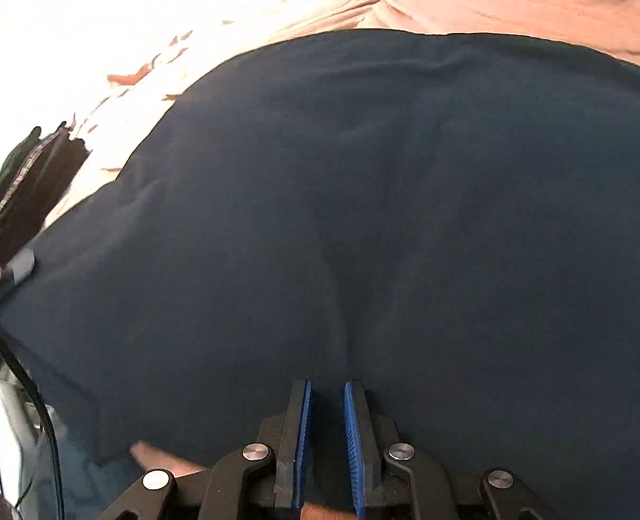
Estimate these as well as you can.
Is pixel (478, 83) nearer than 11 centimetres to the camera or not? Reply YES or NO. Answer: NO
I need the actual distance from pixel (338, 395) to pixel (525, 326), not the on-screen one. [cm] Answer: around 7.4 centimetres
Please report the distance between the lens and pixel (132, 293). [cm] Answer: around 15.2 centimetres
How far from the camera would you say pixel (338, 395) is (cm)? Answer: around 11.1 centimetres
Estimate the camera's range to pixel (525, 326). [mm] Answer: around 106 millimetres
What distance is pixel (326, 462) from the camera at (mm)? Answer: around 101 millimetres
